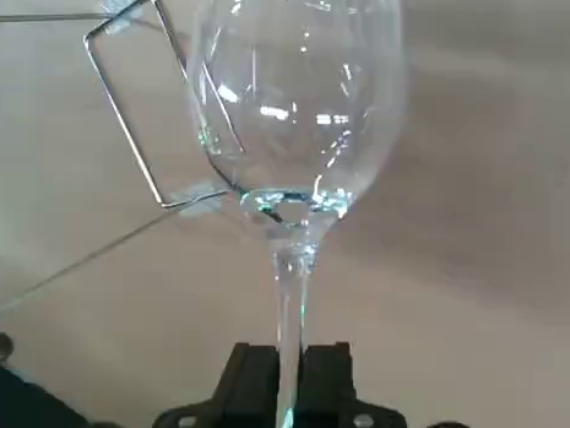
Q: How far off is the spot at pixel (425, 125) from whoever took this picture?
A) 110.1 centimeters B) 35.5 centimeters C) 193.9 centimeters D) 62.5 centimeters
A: B) 35.5 centimeters
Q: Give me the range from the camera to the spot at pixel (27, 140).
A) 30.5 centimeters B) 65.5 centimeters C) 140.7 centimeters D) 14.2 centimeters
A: B) 65.5 centimeters
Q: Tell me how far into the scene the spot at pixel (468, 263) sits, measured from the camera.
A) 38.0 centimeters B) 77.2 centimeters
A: A) 38.0 centimeters
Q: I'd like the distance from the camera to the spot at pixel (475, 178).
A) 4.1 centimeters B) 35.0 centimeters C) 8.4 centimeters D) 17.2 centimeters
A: B) 35.0 centimeters
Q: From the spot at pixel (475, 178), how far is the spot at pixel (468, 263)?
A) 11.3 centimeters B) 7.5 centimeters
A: B) 7.5 centimeters
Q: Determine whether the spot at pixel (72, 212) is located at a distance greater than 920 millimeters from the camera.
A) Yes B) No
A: B) No
